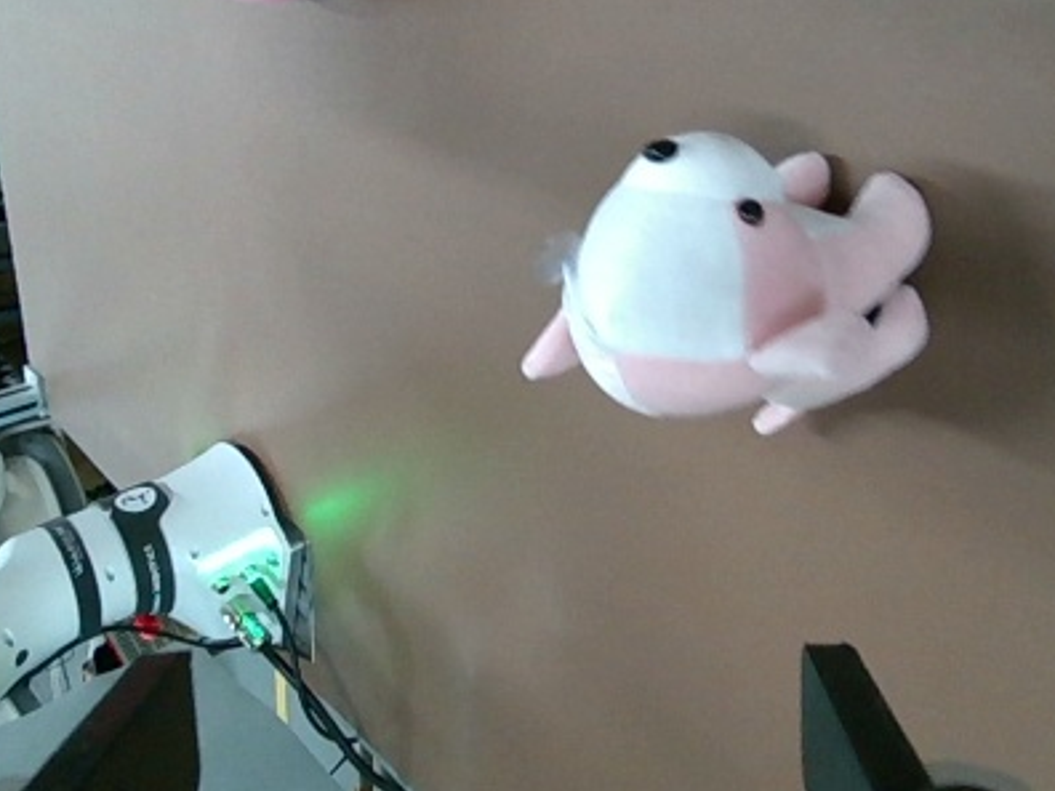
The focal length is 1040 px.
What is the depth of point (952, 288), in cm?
47.5
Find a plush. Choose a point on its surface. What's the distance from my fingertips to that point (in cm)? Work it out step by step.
Where the fingertips would meet: at (500, 664), depth ≈ 16.4 cm
Plush: at (717, 296), depth ≈ 38.7 cm
Forward = object depth − fingertip depth = 38.7 − 16.4 = 22.3 cm
Right of the fingertips ≈ 6.7 cm
Down from the fingertips ≈ -5.7 cm
Distance = √(forward² + right² + down²) = √(22.3² + 6.7² + (-5.7)²) = 24.0 cm
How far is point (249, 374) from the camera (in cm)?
101.0
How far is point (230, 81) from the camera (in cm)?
89.7
